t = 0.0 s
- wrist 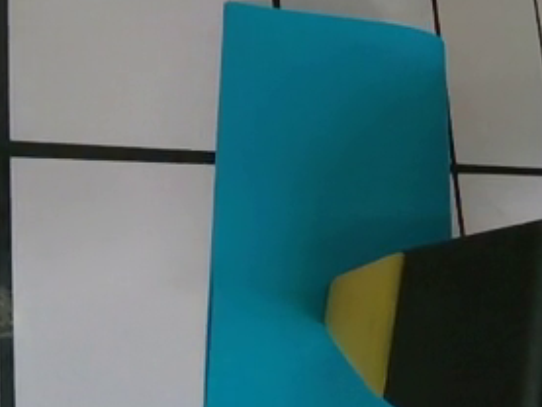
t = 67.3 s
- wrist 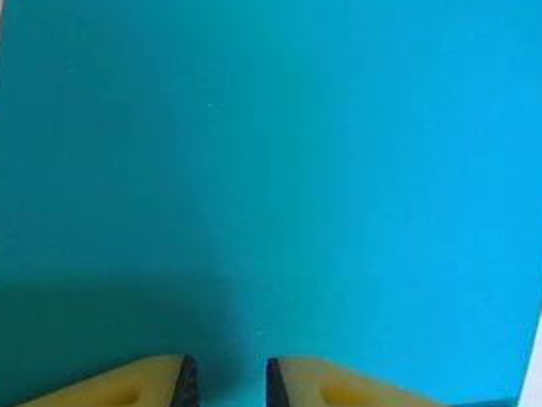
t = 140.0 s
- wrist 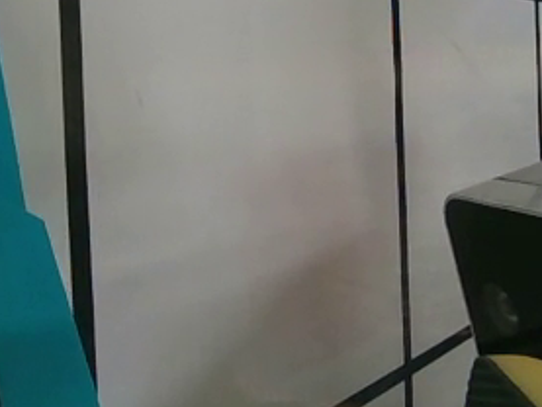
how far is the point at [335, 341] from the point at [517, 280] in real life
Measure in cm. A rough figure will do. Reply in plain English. ~5 centimeters
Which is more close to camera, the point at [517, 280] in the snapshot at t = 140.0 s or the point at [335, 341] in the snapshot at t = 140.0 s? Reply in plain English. Pretty sure it's the point at [517, 280] in the snapshot at t = 140.0 s.
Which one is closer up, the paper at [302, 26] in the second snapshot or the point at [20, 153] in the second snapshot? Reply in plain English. The point at [20, 153] in the second snapshot is nearer the lens.
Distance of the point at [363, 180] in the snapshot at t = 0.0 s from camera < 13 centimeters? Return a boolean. false
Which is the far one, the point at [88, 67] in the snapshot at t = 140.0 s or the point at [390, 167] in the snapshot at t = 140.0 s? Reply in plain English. Farther: the point at [390, 167] in the snapshot at t = 140.0 s
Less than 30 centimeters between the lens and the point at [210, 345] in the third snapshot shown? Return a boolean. true
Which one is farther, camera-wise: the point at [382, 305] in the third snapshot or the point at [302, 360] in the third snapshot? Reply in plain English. That would be the point at [382, 305] in the third snapshot.
